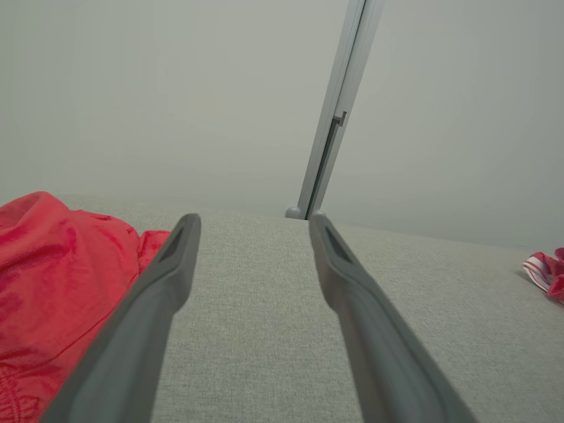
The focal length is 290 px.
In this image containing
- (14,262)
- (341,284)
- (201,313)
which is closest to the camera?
(341,284)

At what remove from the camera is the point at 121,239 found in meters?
0.249

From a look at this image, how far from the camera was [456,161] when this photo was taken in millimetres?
751

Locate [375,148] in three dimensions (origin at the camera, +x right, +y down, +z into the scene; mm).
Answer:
(231, -157, 728)

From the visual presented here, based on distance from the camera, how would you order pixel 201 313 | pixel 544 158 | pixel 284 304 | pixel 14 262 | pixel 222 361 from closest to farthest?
pixel 14 262, pixel 222 361, pixel 201 313, pixel 284 304, pixel 544 158

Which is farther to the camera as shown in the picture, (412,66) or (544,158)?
(544,158)

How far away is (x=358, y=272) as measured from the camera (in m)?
0.079

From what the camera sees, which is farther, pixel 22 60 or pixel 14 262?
pixel 22 60

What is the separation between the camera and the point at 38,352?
0.160 meters

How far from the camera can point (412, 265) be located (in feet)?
1.294

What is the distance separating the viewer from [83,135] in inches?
26.32

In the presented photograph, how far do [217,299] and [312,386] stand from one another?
0.111 meters

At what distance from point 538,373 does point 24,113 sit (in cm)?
100.5

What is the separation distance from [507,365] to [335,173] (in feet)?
1.793

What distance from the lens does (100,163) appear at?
0.705 metres

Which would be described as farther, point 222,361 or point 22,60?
point 22,60

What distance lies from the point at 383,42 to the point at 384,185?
34.0cm

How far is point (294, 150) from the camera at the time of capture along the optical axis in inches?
28.18

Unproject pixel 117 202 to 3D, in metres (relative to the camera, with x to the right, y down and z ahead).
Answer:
(-0.249, -0.013, 0.421)

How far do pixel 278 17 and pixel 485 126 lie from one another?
0.549 meters

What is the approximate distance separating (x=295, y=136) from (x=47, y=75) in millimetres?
586

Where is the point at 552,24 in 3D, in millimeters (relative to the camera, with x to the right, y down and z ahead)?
(580, -400, 607)

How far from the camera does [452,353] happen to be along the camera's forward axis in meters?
0.271
